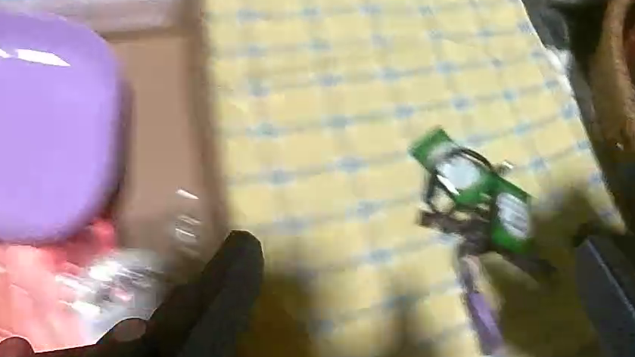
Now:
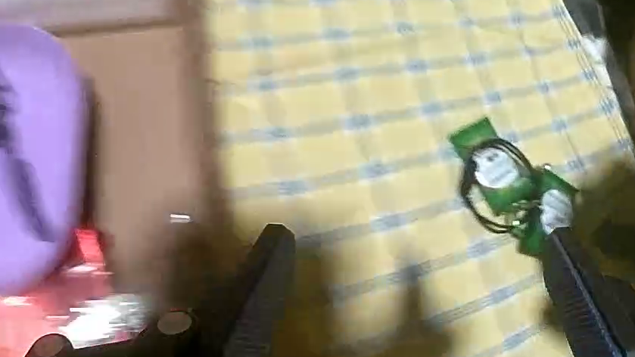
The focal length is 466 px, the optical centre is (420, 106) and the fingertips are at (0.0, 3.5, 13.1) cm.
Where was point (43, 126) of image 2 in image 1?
[76, 112]
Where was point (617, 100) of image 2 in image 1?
[577, 106]
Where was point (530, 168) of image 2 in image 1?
[491, 169]
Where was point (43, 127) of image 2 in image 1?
[76, 113]
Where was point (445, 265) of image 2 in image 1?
[413, 251]
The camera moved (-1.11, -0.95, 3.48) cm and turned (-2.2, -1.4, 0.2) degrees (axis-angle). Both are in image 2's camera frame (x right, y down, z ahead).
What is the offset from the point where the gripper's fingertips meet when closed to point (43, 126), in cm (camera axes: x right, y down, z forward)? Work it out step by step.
Same point in image 1: (76, 112)
Lens distortion: too large to triangulate
Estimated depth ≈ 15.6 cm
Right of the camera ≈ -16.6 cm
Down from the camera ≈ 0.9 cm
Offset = (right, down, depth) − fingertips = (-16.6, 0.9, 15.6) − (0.0, 3.5, 13.1) = (-16.6, -2.6, 2.5) cm
Between the fingers? no
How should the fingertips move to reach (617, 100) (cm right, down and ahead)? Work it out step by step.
Same point in image 1: (577, 106)
Lens distortion: too large to triangulate
Estimated depth ≈ 33.7 cm
Right of the camera ≈ 15.2 cm
Down from the camera ≈ -0.5 cm
Offset = (right, down, depth) − fingertips = (15.2, -0.5, 33.7) − (0.0, 3.5, 13.1) = (15.2, -4.0, 20.6) cm
Between the fingers? no
